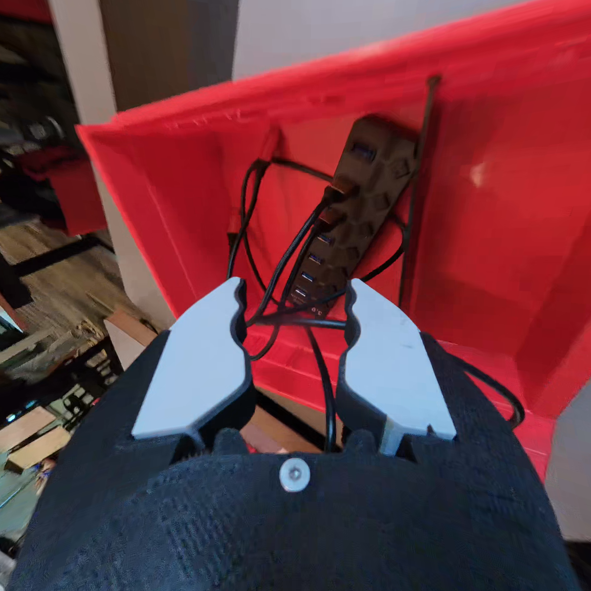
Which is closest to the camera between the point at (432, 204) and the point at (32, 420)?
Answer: The point at (432, 204) is nearer.
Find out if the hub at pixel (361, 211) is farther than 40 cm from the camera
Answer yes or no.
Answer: No.
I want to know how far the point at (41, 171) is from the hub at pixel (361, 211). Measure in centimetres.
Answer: My estimate is 184.3 cm.
